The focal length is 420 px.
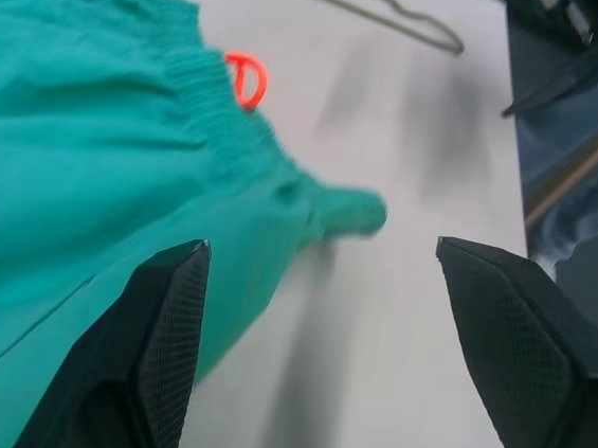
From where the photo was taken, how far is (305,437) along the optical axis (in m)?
0.138

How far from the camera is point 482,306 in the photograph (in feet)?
0.269

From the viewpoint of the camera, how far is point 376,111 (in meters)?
0.279

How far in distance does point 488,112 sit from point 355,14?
0.147 metres

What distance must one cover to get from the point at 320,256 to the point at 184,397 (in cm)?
10.9

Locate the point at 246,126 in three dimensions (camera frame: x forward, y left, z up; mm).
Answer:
(196, 25, 46)

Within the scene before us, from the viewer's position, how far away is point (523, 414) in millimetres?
69

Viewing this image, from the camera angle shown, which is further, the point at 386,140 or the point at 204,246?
the point at 386,140

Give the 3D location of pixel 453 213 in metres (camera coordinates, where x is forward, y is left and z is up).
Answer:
(0.234, -0.086, 0.006)

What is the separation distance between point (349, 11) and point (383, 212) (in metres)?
0.257

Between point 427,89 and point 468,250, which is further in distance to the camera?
point 427,89

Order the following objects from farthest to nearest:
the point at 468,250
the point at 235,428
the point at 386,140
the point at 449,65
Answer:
the point at 449,65 > the point at 386,140 > the point at 235,428 > the point at 468,250

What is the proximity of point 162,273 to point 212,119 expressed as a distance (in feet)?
0.422

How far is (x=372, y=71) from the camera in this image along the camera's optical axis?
313mm

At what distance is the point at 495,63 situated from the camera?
379 millimetres

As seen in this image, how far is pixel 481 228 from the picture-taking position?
0.763 ft

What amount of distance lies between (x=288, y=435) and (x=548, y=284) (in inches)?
3.88

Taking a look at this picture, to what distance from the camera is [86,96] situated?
0.572ft

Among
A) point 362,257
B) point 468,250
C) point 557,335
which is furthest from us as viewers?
point 362,257

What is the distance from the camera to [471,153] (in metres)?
0.278

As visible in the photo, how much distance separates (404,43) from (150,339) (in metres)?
0.362

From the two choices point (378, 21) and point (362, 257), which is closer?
point (362, 257)

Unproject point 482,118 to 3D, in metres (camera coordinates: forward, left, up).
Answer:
(0.312, -0.137, 0.079)
